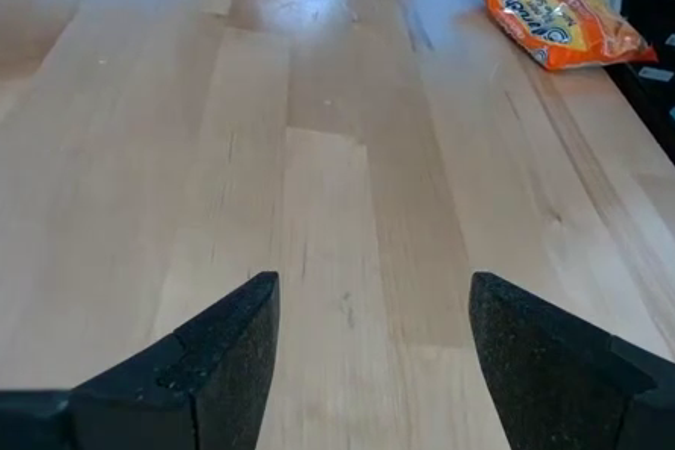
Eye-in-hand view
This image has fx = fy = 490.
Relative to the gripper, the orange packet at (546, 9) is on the right.
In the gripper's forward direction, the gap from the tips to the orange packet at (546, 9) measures 14.7 in.
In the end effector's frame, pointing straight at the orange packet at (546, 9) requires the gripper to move up.
